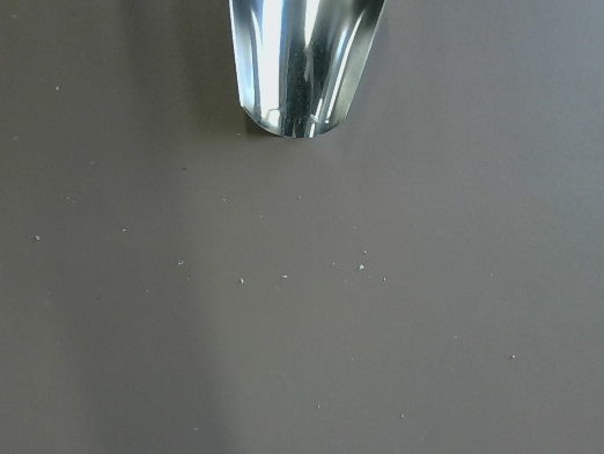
In this image, the depth of the point at x=314, y=8 is roughly 33 centimeters.
The picture puts the point at x=258, y=58 at a depth of 33 centimeters.
The point at x=156, y=222 sits 36 centimeters from the camera.
The estimated depth of the point at x=332, y=249 from the camera is 36 centimeters.
The z-distance from the camera to the point at x=550, y=153 is 36 centimeters.
